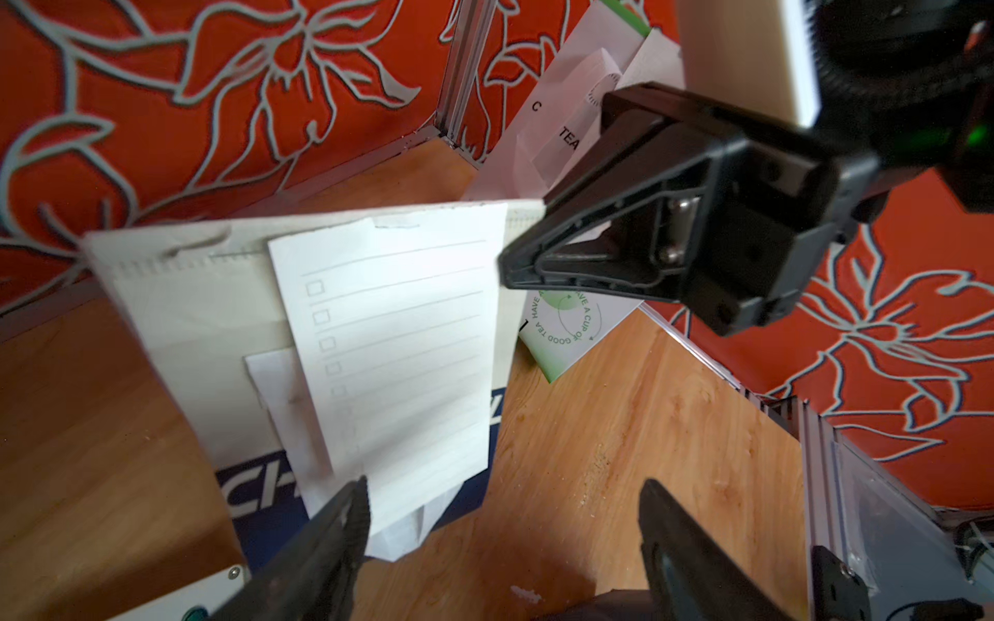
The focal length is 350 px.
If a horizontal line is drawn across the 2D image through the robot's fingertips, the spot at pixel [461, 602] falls below it.
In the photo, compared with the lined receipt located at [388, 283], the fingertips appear lower.
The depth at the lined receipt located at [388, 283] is 119 mm.
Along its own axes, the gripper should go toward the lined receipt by 39 mm to the left and 39 mm up.
